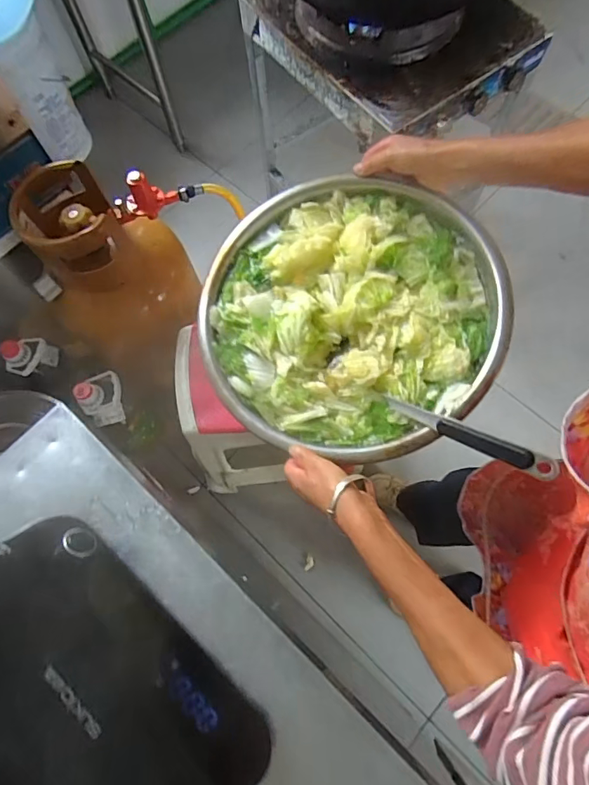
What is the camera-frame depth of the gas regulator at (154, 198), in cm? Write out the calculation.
Edge pixels: (115, 198), (192, 197)
Real span across the view ≈ 14.2 cm
Span in pixels = √((192 - 115)² + (198 - 197)²) = 77 px
Focal length ≈ 470 px
Distance from the camera = focal length · real span / span in pixels = 470 · 14.2 / 77 = 86.7 cm
